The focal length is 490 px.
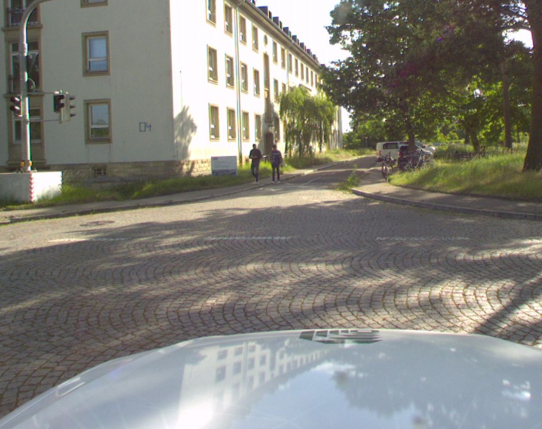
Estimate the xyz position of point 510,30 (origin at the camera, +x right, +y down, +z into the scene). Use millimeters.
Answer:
(7133, -5320, 13156)

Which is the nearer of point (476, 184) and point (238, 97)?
point (476, 184)

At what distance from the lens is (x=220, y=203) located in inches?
588

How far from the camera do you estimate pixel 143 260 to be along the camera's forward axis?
7.30 metres

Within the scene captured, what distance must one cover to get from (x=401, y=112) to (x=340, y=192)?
50.1ft

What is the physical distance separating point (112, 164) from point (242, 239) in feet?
63.6

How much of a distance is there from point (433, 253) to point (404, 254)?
0.39 meters

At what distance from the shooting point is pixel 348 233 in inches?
336

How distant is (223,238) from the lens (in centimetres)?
869

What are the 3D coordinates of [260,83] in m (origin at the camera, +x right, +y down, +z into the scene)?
(-0.69, -10.36, 38.56)

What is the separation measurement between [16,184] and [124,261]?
33.8ft

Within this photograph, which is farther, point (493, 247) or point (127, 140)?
point (127, 140)

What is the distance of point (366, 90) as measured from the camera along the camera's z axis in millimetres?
30616

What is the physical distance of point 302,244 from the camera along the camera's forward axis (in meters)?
7.61

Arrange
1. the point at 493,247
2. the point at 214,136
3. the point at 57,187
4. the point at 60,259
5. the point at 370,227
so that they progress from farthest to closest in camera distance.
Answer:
the point at 214,136
the point at 57,187
the point at 370,227
the point at 60,259
the point at 493,247

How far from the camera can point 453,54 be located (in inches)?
523

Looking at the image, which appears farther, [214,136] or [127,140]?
[214,136]

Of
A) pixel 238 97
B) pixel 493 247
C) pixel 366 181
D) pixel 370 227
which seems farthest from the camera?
pixel 238 97

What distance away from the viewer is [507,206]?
10736mm

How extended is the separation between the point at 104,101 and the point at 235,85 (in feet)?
32.9

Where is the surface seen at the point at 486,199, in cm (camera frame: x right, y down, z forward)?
(562, -36, 1207)

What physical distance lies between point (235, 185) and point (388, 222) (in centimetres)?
1345

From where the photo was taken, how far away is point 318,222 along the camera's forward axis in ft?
32.7
